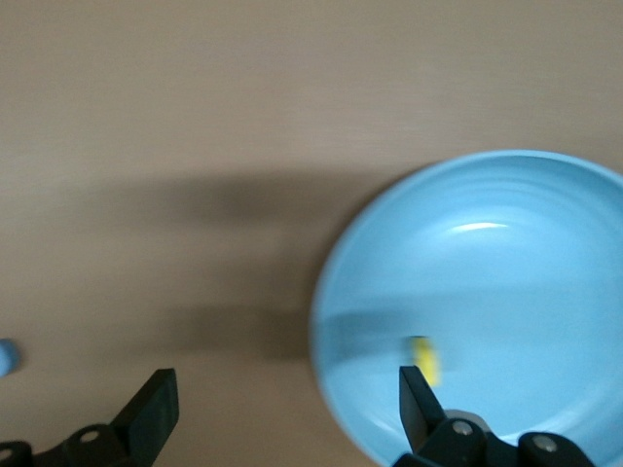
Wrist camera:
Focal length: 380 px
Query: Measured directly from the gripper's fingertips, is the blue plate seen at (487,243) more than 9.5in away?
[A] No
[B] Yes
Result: [A] No
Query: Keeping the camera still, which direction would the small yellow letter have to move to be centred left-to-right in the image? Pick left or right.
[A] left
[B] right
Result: [A] left
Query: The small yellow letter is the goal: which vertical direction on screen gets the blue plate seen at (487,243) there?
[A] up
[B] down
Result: [B] down
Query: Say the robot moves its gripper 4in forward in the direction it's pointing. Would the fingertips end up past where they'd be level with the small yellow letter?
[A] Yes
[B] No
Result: [A] Yes
